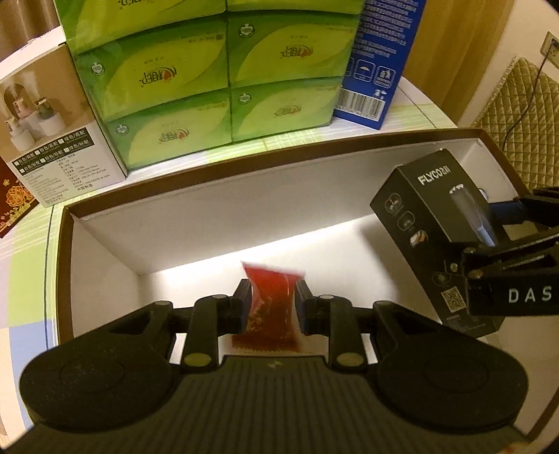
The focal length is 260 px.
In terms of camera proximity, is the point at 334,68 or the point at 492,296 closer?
the point at 492,296

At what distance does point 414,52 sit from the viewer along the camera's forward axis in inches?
15.86

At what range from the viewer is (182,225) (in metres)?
0.166

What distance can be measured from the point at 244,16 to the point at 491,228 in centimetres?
24.8

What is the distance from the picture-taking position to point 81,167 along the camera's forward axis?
22.0 centimetres

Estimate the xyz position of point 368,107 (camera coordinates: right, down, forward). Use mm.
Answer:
(125, -154, 307)

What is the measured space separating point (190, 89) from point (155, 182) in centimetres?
13.3

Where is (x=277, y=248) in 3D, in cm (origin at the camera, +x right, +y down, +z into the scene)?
(0.2, 2.3, 23.1)

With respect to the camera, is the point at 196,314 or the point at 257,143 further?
the point at 257,143

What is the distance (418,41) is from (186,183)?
1.799 ft

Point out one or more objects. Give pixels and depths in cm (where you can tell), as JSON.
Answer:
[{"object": "wall socket", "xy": [550, 44]}, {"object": "quilted chair cover", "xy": [517, 115]}, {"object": "small white product box", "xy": [52, 140]}, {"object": "red sachet", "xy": [271, 300], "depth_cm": 20.4}, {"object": "open white tray", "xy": [217, 210], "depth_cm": 16.4}]

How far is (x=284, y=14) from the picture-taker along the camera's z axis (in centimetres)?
17.0

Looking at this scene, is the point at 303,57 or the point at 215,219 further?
the point at 303,57

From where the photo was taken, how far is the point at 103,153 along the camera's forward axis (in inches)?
8.71

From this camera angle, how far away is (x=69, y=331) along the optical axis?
3.47 inches

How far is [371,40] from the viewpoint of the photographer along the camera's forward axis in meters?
0.226

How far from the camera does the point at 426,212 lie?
0.134 metres
